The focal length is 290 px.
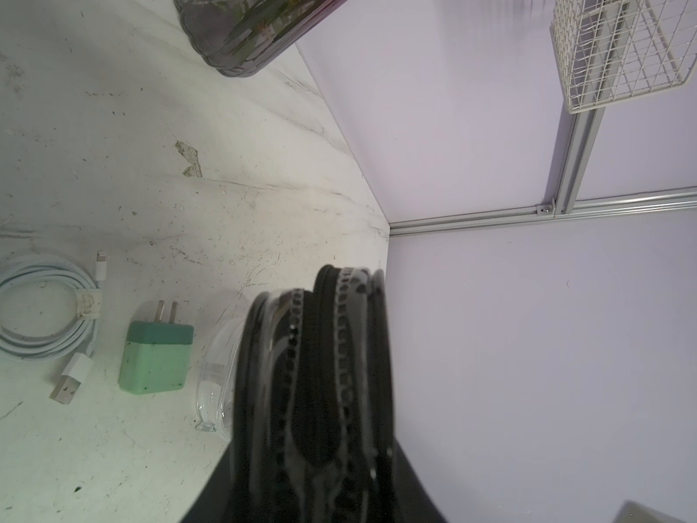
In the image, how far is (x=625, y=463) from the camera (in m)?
0.554

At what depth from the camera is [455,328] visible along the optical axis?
0.735 meters

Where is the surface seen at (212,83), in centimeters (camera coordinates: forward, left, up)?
(28.5, 13.9, 17.1)

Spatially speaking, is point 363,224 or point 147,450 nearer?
point 147,450

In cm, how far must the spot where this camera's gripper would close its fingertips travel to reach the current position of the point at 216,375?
18.9

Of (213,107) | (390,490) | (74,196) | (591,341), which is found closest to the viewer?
(390,490)

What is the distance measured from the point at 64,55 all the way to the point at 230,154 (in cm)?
14.5

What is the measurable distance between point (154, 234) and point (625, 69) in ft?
1.945

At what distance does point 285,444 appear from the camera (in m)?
0.061

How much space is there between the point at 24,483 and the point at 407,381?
680 mm

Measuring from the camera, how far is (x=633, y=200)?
67.5cm

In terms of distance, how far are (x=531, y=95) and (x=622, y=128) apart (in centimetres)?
16.8

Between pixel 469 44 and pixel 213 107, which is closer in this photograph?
pixel 213 107

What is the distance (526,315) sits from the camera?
0.690 m

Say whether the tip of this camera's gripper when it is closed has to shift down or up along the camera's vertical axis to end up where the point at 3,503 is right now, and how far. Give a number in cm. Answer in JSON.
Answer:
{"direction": "down", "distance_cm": 7.5}

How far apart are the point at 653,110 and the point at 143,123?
71.2 centimetres

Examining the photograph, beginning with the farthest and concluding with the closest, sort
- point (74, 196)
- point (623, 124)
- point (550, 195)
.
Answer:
point (550, 195) → point (623, 124) → point (74, 196)

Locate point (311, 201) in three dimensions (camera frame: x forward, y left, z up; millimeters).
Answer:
(457, 60, 89)

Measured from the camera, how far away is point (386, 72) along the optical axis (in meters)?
0.494

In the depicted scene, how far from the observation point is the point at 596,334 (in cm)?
63.4

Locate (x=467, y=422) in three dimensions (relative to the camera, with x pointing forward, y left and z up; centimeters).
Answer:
(65.4, -24.5, -31.6)

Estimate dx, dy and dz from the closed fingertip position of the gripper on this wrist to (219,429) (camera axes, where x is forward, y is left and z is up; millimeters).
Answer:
(146, 100, -84)

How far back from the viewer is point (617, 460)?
55.9cm

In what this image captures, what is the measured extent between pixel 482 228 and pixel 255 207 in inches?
25.56

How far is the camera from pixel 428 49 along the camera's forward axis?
46.2 centimetres

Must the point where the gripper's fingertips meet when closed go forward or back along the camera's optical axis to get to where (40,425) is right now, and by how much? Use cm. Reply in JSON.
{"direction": "forward", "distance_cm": 6.1}

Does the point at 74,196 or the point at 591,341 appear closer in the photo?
the point at 74,196
